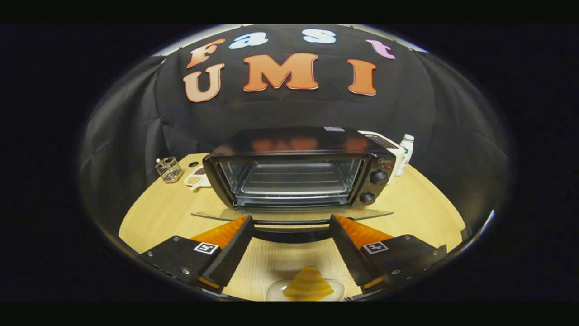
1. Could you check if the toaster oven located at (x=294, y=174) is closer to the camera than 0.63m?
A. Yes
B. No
A. Yes
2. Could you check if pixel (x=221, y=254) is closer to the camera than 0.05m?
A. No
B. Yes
A. No
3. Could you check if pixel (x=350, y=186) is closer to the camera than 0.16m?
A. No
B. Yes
A. No
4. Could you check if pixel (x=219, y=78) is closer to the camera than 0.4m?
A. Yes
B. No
B. No
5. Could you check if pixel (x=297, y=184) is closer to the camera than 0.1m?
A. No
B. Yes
A. No
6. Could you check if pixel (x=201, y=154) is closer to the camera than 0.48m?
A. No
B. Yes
A. No
